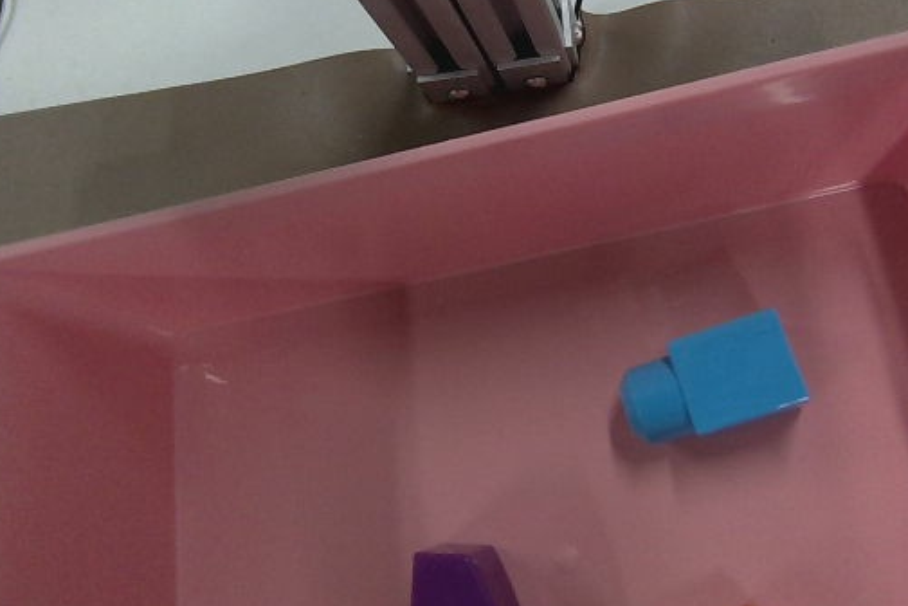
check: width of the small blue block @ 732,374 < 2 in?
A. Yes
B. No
A.

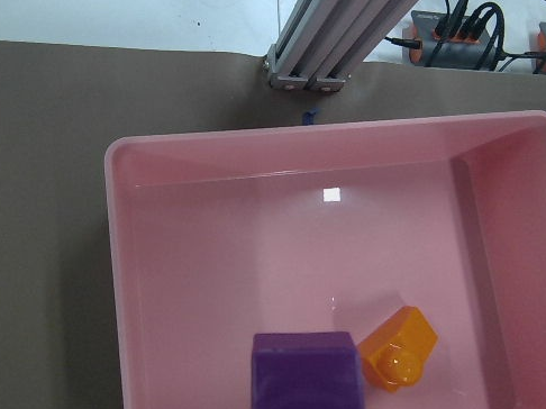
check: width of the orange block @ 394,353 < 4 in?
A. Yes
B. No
A.

